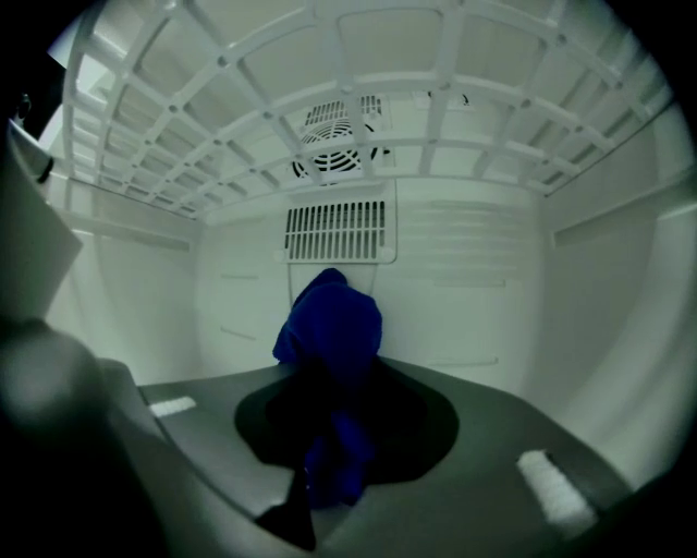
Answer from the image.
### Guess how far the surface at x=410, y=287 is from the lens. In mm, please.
115

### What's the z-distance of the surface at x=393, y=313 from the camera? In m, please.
0.116

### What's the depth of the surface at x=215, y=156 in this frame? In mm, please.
160

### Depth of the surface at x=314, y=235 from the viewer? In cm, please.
13.7

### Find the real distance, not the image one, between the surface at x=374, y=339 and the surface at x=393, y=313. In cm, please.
2.9

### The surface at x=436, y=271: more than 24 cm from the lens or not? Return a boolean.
false

